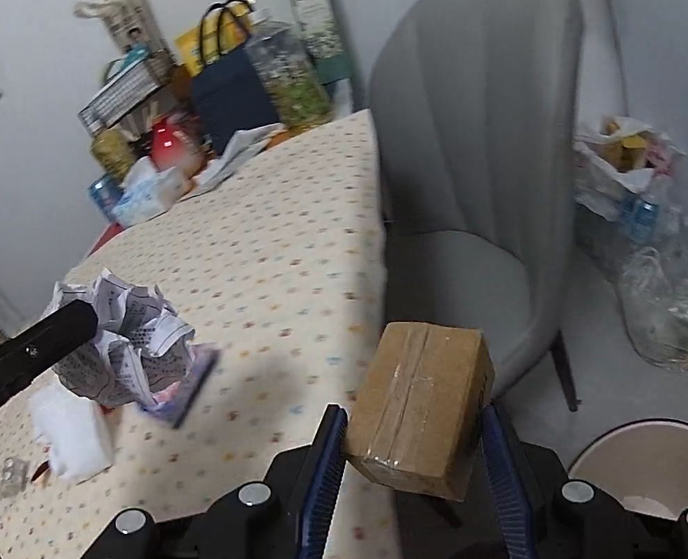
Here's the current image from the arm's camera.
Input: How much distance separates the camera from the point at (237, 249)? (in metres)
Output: about 0.465 m
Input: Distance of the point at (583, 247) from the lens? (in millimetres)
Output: about 1210 mm
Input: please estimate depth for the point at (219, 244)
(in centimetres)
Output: about 49.6 cm
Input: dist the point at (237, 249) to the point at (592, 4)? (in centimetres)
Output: about 109.7 cm
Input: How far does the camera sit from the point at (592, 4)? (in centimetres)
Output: about 82.8 cm
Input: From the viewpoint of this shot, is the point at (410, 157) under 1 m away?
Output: yes
